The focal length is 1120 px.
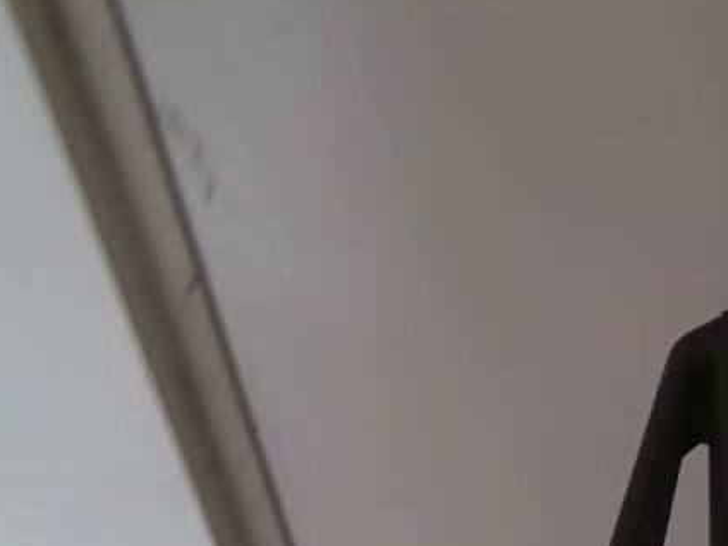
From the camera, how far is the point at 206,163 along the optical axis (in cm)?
61.3

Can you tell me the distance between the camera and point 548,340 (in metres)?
0.63

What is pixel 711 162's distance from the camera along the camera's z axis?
57.0 centimetres

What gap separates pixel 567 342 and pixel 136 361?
0.23m

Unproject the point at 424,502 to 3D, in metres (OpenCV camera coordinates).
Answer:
(0.037, 0.143, 0.703)

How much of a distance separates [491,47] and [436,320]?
15.8cm

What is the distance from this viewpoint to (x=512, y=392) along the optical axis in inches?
25.76

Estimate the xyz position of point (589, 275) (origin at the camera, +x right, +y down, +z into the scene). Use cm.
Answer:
(12.3, 0.0, 61.1)

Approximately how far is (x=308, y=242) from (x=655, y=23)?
216 mm

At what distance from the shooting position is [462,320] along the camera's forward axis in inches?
25.03

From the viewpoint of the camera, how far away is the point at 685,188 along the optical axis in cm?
57.9

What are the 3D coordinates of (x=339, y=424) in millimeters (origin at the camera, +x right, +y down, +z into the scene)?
(-13, 90, 682)

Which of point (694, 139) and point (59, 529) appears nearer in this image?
point (694, 139)

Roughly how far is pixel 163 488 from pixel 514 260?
244 millimetres

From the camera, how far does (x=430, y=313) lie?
637 mm

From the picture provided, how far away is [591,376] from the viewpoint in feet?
2.11

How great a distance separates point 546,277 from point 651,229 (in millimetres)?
64

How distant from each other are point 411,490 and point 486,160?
0.23m

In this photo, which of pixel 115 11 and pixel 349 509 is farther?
pixel 349 509

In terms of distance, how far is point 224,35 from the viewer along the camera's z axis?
1.900 feet

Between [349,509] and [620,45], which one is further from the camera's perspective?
[349,509]
